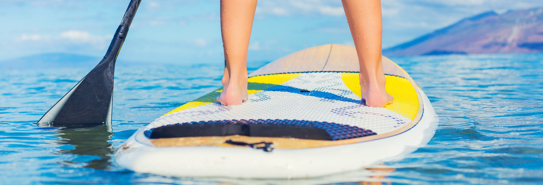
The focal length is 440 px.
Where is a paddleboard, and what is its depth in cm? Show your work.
Position in the image: (286, 124)
Endpoints: (114, 154), (429, 102)
Span in the image = √((429 - 114)² + (154 - 102)²) = 319 px
Physical span ≈ 72.0 cm
Distance from the camera = focal length × physical span / span in the image = 440 × 72.0 / 319 = 99.3 cm
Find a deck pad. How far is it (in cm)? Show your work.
Position in the image: (301, 106)
Endpoints: (151, 124), (416, 102)
Span in the image = √((416 - 151)² + (124 - 102)²) = 266 px
Physical span ≈ 71.3 cm
Distance from the camera = focal length × physical span / span in the image = 440 × 71.3 / 266 = 117.9 cm
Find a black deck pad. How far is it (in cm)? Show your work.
Position in the image: (260, 129)
Endpoints: (146, 130), (374, 132)
Span in the image = √((374 - 146)² + (132 - 130)²) = 228 px
Physical span ≈ 48.5 cm
Distance from the camera = focal length × physical span / span in the image = 440 × 48.5 / 228 = 93.6 cm
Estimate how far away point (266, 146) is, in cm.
87.7
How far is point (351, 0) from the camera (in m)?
1.161
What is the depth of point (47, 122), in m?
1.475
